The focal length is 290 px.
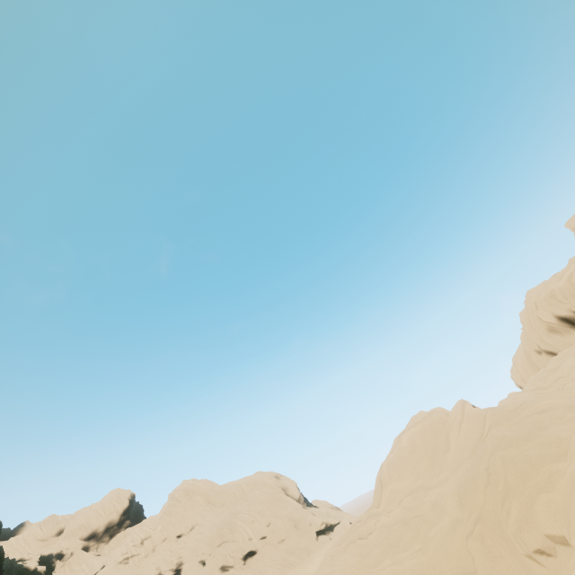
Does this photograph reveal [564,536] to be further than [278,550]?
No

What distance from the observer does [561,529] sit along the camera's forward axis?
10.1 m

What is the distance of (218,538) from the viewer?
59031mm

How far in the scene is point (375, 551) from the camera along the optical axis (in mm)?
16656

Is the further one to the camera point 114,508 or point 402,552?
point 114,508

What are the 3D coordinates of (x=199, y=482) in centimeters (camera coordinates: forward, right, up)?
(7575, -2308, -5149)

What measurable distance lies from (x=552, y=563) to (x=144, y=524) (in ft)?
310

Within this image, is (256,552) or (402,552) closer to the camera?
(402,552)

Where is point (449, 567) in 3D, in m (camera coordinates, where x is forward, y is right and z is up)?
(13.25, 7.47, -12.90)

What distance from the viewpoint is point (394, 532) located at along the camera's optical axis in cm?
1659

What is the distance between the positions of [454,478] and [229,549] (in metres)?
62.2

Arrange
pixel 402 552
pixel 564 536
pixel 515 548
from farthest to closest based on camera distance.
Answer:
1. pixel 402 552
2. pixel 515 548
3. pixel 564 536

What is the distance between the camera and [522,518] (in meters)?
11.2

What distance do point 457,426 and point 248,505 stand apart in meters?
66.5

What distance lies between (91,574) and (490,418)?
277 feet

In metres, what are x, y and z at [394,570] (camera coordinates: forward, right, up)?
(14.78, 5.52, -14.57)

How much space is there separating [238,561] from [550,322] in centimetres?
6603

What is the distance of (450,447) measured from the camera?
58.8ft

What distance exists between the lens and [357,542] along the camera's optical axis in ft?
61.0

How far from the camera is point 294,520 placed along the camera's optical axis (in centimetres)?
5941

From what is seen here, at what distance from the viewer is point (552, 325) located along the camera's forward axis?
1011 inches

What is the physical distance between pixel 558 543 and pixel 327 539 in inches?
2378

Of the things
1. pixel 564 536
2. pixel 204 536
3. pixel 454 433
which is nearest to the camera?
pixel 564 536
